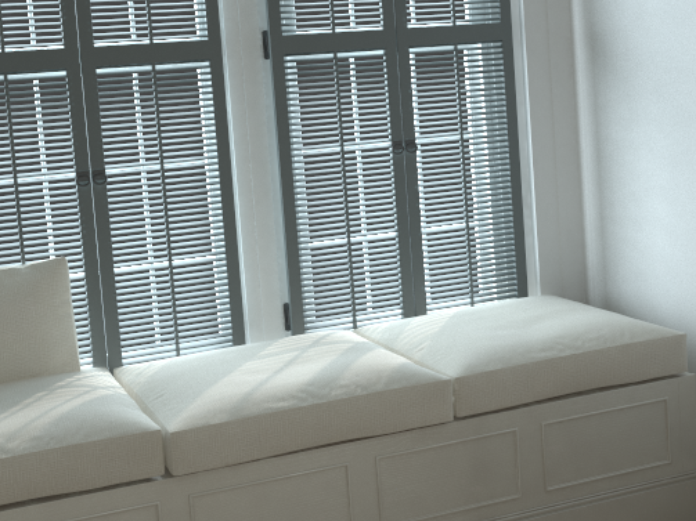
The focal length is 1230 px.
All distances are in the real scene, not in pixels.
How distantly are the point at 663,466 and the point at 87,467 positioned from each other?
168 centimetres

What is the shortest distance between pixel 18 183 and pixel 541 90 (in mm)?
1779

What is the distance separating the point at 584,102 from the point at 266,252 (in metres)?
1.22

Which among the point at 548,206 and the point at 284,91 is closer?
the point at 284,91

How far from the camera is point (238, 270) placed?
153 inches

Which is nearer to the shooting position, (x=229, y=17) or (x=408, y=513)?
(x=408, y=513)

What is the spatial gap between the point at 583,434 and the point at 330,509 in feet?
2.55

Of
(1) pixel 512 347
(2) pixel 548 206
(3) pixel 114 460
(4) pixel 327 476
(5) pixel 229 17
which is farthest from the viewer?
(2) pixel 548 206

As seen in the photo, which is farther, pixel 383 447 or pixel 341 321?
pixel 341 321

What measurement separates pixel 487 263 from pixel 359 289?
1.58 ft

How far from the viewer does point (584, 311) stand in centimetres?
384

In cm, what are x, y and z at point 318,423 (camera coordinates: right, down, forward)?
(-7, 42, 320)

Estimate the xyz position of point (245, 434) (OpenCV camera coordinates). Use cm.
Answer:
(-25, 43, 313)

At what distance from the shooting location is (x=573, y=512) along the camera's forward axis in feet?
11.6

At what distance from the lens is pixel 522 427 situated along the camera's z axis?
11.3 ft

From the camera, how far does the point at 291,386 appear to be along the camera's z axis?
10.7 ft

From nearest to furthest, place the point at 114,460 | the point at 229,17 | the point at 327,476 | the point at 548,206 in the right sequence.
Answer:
1. the point at 114,460
2. the point at 327,476
3. the point at 229,17
4. the point at 548,206

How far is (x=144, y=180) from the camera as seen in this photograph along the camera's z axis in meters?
3.85

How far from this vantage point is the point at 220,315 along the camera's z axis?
389 cm

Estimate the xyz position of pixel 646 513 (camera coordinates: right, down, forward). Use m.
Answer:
(0.88, 0.74, 3.63)

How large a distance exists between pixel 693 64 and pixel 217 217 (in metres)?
1.55

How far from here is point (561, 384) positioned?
11.4 ft

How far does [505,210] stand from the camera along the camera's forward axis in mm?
4196
